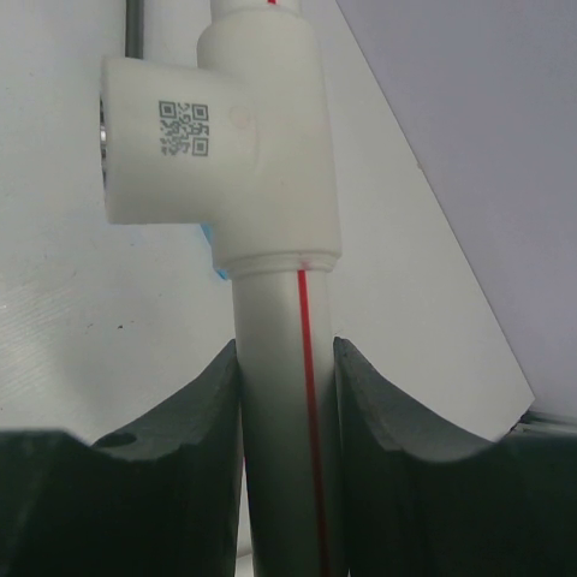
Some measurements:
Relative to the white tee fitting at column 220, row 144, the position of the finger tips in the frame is lower.
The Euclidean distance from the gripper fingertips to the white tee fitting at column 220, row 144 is 7cm.
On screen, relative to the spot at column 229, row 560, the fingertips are higher.
